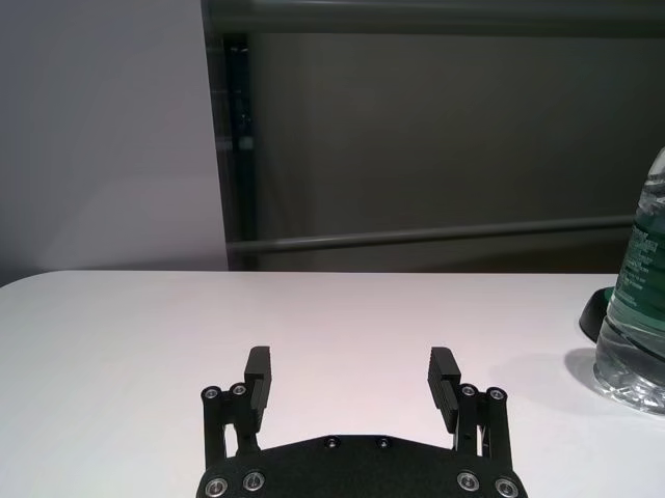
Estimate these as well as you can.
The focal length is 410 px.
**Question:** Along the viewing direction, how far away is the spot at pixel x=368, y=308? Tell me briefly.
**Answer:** About 0.414 metres.

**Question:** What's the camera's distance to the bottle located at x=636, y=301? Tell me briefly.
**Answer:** Maybe 0.253 metres.

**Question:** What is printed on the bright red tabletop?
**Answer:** The tabletop is white rather than red, and no printing is visible on it.

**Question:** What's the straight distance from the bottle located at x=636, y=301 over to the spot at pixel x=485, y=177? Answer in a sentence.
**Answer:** I'd say 0.717 metres.

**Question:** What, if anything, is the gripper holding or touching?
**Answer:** The gripper is not holding anything, as the space between its open fingers is empty.

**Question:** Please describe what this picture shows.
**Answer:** The picture shows a black two-fingered gripper over a white tabletop, with a clear bottle bearing a green label at the right edge, a dark object partly hidden behind it, and a grey wall and dark panel in the background.

